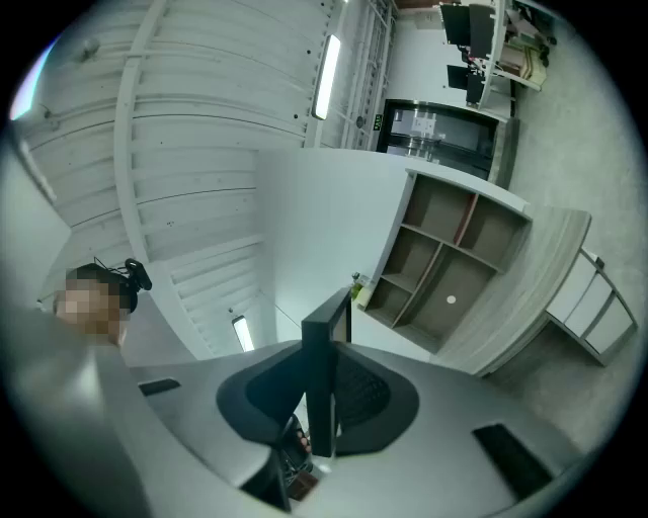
Compare the depth of the point at 407,175 and the point at 232,177. Which is farther?
(A) the point at 407,175
(B) the point at 232,177
=> (B)
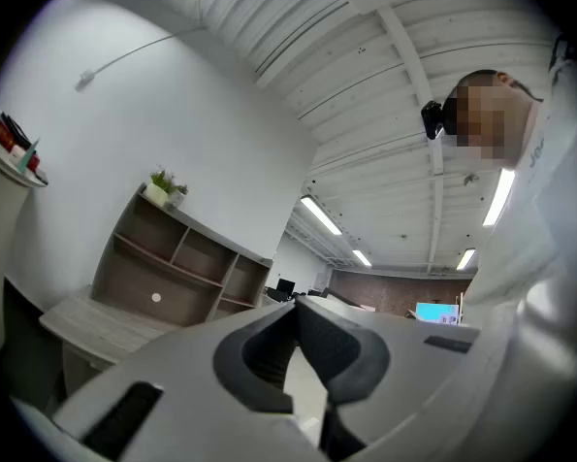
Compare the depth of the shelf at pixel 177,267 and the point at 221,121. Which is farther?
(A) the shelf at pixel 177,267
(B) the point at 221,121
=> (B)
